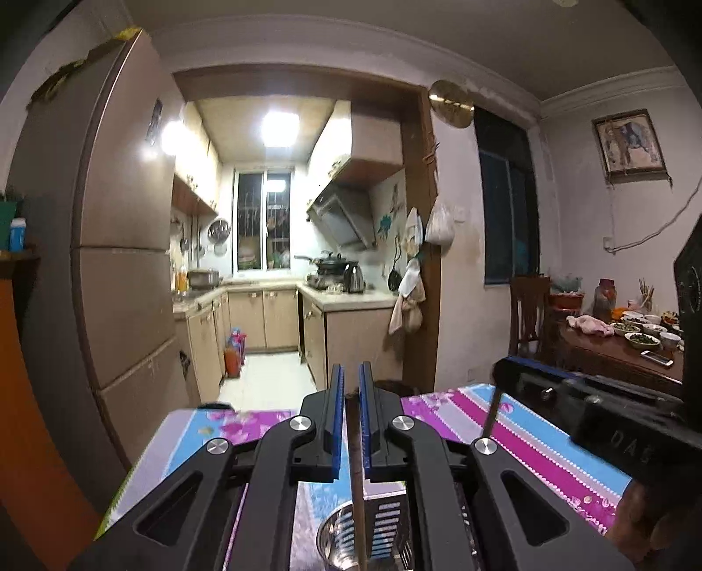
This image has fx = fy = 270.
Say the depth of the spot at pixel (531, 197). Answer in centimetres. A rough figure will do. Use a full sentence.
The distance from the camera to the spot at pixel (531, 197) is 176 cm.
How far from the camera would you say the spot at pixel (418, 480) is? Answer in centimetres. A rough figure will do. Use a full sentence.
The z-distance from the camera to the spot at pixel (418, 480) is 5 cm.
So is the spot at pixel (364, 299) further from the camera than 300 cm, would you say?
no
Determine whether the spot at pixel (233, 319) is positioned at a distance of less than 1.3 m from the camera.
no
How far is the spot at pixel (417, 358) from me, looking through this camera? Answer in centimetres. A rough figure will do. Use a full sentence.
The estimated depth of the spot at pixel (417, 358) from the camera is 161 cm.
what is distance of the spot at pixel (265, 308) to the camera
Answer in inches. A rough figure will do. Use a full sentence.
The z-distance from the camera to the spot at pixel (265, 308) is 112 in.
